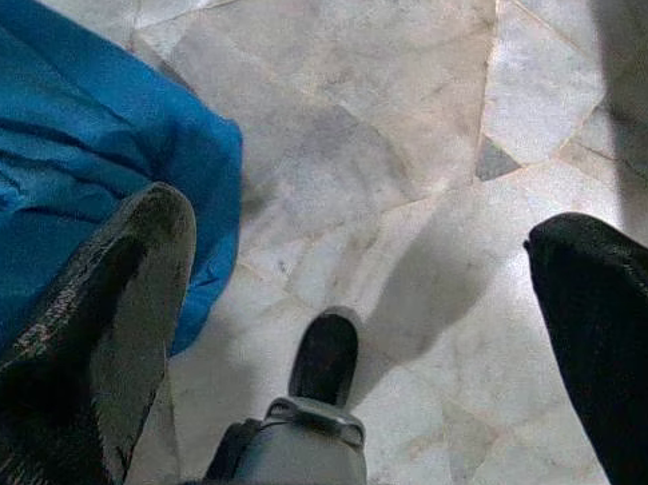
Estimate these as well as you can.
Tell me the distance between the camera and point (482, 409). Give it in cm. Roughly is fine. Answer: 66 centimetres
How far away from the viewer does point (645, 353) sit? Give it in cm. Roughly is fine. Answer: 7 centimetres
What's the camera depth reading for point (462, 251)? Give it in cm. Roughly is fine. Answer: 66 centimetres
From where this photo was taken, how far away is point (249, 319)? Give it in cm. Roughly is fine. Answer: 66 centimetres
Taking 40 centimetres as the threshold, is point (372, 211) beyond it from the camera? Answer: Yes
